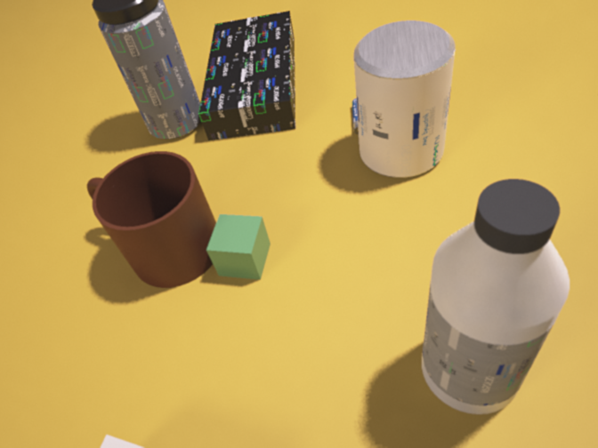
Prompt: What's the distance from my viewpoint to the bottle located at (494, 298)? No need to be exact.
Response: 22 cm.

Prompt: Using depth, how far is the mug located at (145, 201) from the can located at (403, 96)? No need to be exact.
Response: 23 cm.

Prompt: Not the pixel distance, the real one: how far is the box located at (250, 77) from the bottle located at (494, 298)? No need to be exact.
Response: 37 cm.

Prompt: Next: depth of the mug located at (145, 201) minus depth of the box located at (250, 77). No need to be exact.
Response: -9 cm.

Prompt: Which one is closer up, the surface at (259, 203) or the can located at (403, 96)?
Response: The can located at (403, 96).

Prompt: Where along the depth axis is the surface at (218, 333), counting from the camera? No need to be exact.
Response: 37 cm.

